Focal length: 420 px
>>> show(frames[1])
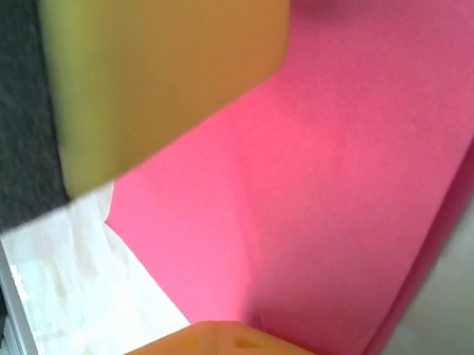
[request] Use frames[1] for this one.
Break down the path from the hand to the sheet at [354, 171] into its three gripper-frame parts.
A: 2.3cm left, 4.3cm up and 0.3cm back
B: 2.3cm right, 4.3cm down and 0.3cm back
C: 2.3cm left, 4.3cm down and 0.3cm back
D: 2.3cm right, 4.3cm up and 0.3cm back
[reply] D
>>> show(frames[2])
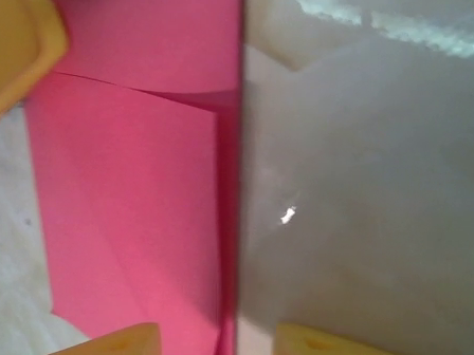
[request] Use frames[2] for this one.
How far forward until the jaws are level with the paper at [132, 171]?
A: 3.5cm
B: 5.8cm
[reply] A
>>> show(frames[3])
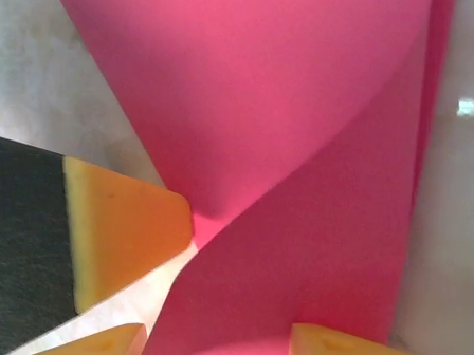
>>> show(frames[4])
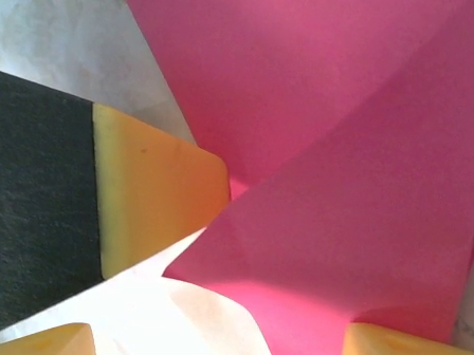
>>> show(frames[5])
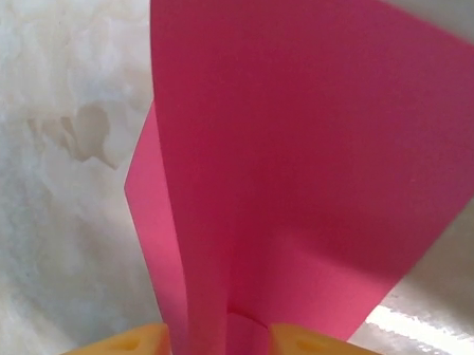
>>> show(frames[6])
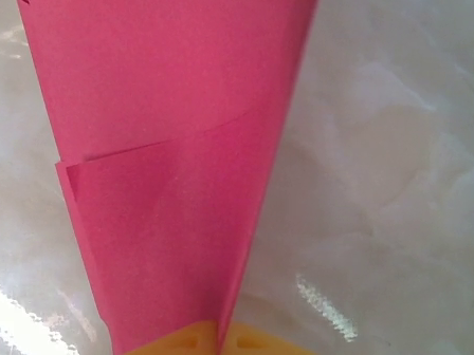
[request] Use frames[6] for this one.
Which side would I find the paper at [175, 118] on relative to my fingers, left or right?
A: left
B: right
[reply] A
